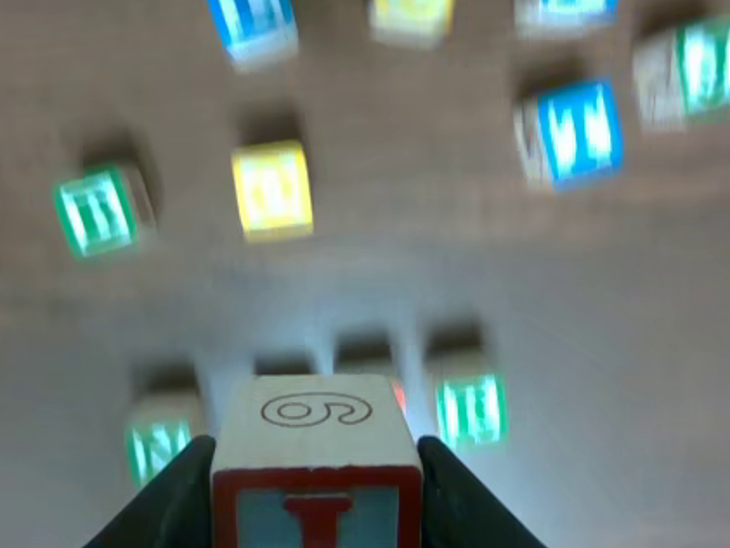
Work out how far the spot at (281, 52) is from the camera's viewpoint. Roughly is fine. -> 25 centimeters
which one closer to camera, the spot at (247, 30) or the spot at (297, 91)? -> the spot at (247, 30)
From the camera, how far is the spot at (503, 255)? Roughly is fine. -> 27 centimeters
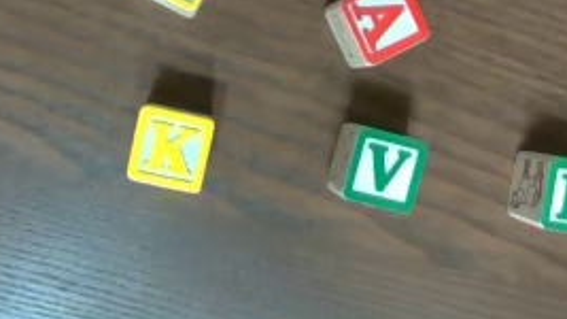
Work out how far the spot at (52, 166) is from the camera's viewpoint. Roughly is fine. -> 29 centimeters
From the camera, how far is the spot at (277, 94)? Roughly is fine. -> 31 centimeters
